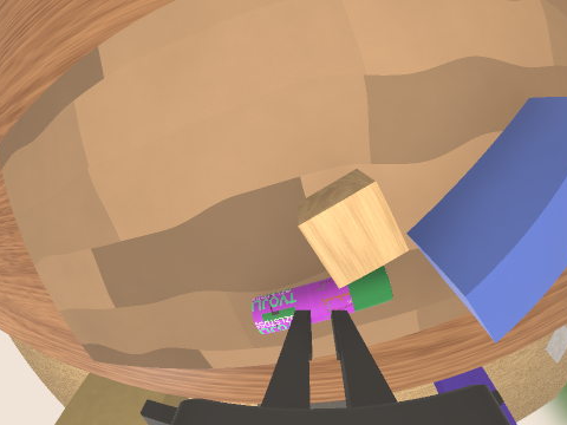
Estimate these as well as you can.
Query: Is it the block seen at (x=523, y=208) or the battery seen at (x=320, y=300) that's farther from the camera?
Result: The battery
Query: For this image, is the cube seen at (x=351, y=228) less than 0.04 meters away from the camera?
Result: No
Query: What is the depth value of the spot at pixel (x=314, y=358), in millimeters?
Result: 158 millimeters
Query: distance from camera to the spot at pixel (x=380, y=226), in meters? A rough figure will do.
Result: 0.09 meters
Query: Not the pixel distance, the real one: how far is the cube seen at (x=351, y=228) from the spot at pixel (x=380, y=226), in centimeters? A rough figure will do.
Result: 1 centimeter
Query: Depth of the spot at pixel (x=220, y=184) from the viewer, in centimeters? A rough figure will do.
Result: 12 centimeters
